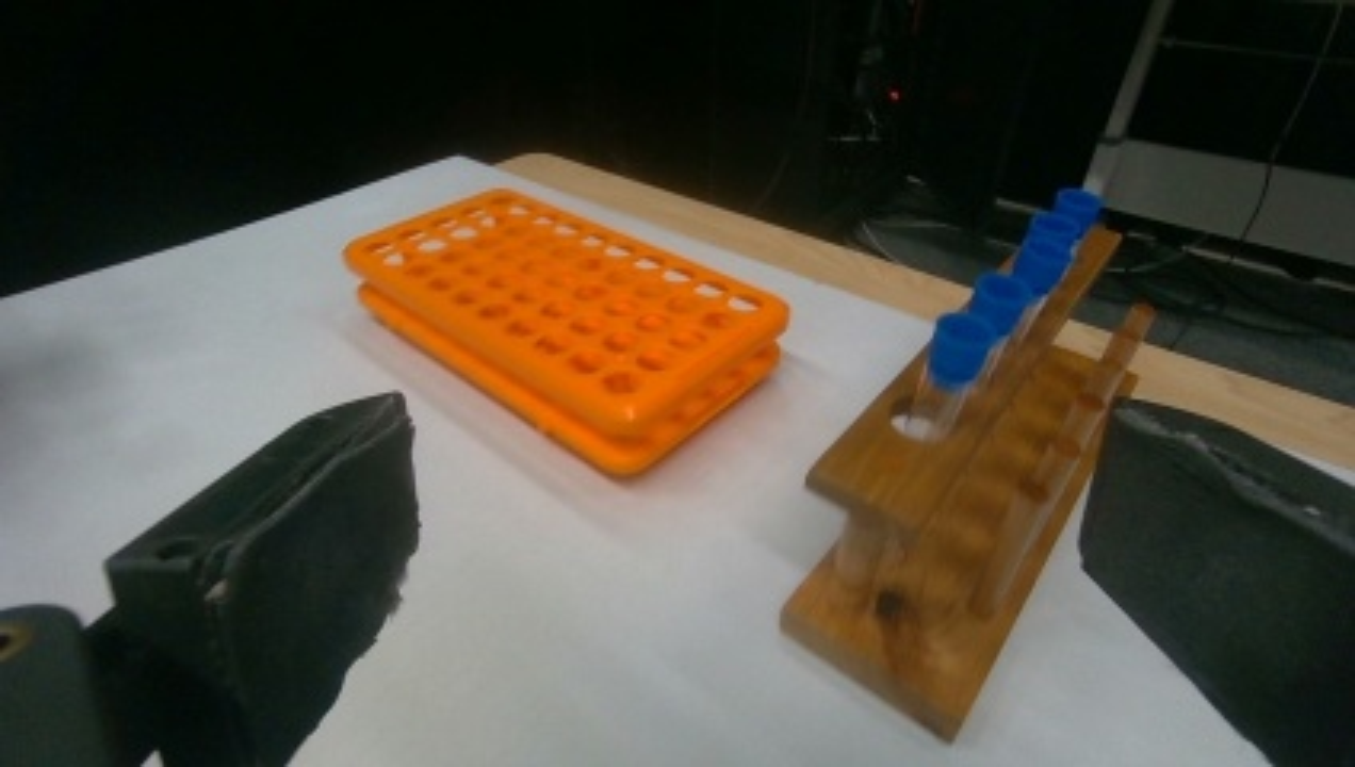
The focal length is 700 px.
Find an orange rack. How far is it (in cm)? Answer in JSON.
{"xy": [605, 333], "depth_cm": 33.0}
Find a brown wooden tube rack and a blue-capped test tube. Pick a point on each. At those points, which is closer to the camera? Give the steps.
Brown wooden tube rack: at (925, 602), depth: about 25.0 cm
Blue-capped test tube: at (963, 337), depth: about 20.2 cm
Depths: 20.2 < 25.0
Closer to the camera: blue-capped test tube
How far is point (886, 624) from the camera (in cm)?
24.3
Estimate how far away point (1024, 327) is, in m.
0.25
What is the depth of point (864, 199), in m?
1.97
